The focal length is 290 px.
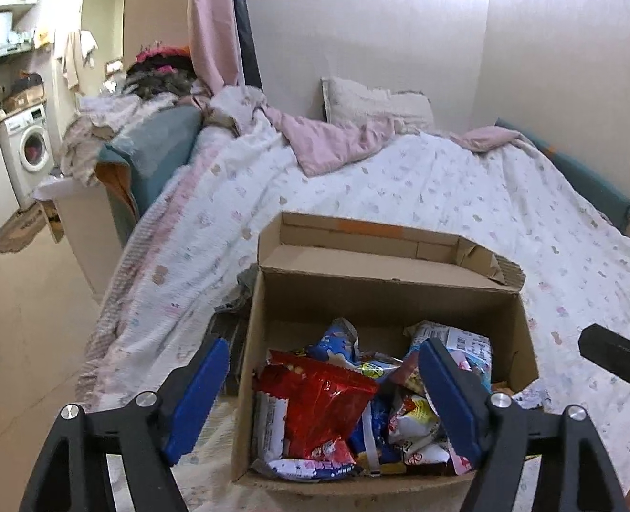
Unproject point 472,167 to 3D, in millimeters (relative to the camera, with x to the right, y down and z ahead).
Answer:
(579, -330, 940)

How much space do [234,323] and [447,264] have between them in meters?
0.32

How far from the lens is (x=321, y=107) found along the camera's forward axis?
1.47 m

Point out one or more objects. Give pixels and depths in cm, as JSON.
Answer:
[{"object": "red packet", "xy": [321, 400], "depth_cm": 21.8}, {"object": "cardboard box", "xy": [383, 300], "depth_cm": 28.8}]

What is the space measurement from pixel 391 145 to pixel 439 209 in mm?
353

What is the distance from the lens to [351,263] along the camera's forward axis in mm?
325

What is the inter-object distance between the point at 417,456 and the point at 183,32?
4.810 feet

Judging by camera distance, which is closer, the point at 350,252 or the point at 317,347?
the point at 317,347

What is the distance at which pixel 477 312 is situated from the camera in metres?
0.30

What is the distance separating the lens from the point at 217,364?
10.0cm

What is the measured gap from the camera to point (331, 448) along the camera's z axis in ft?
0.71

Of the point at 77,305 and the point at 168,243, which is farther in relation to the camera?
the point at 77,305

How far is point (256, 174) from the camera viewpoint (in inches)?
24.08

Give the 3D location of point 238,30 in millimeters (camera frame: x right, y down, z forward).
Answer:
(-290, -842, 836)

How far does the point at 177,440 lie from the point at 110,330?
0.39 meters

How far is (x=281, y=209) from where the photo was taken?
57.5 cm

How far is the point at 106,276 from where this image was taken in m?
0.76

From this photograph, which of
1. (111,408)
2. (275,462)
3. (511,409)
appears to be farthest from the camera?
(111,408)
